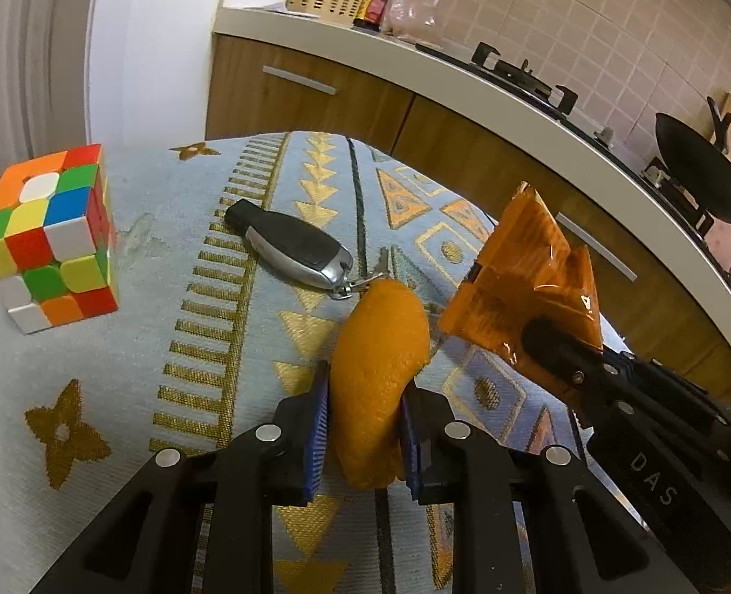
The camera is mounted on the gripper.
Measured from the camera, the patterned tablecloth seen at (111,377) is 10.0 centimeters away.
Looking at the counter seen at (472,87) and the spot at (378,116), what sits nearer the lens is the counter seen at (472,87).
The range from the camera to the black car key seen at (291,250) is 16.0 centimeters.
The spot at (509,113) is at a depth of 30.8 centimeters.
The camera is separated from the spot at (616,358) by 11.0 centimeters.
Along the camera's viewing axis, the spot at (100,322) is 11.0 centimeters out.
